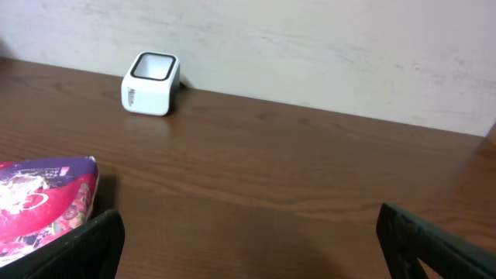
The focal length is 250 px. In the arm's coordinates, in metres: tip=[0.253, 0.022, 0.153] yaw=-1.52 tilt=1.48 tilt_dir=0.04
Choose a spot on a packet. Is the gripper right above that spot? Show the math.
Packet: pixel (43, 205)
Going straight down, the gripper lands: below the picture
Offset right in the picture: about -0.160 m
Offset up in the picture: about 0.086 m
Picture right, in the arm's axes = (cos(yaw), sin(yaw)) = (cos(-1.52), sin(-1.52)) = (0.051, -0.999)
Picture up, in the arm's axes = (-sin(yaw), cos(yaw)) = (0.999, 0.051)
Move = offset right * picture right + offset up * picture up = -0.160 * (0.051, -0.999) + 0.086 * (0.999, 0.051) = (0.078, 0.164) m
New position = tip + move = (0.253, 0.022) + (0.078, 0.164) = (0.331, 0.186) m
Length of the move = sqrt(0.078^2 + 0.164^2) = 0.182 m
Lined up (within 0.02 m)? 0.182 >= 0.02, so no
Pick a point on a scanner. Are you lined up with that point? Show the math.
Scanner: pixel (150, 84)
Going straight down, the gripper lands: below the picture
Offset right in the picture: about -0.164 m
Offset up in the picture: about 0.375 m
Picture right, in the arm's axes = (cos(yaw), sin(yaw)) = (cos(-1.52), sin(-1.52)) = (0.051, -0.999)
Picture up, in the arm's axes = (-sin(yaw), cos(yaw)) = (0.999, 0.051)
Move = offset right * picture right + offset up * picture up = -0.164 * (0.051, -0.999) + 0.375 * (0.999, 0.051) = (0.366, 0.183) m
New position = tip + move = (0.253, 0.022) + (0.366, 0.183) = (0.619, 0.205) m
Length of the move = sqrt(0.366^2 + 0.183^2) = 0.409 m
Lined up (within 0.02 m)? 0.409 >= 0.02, so no
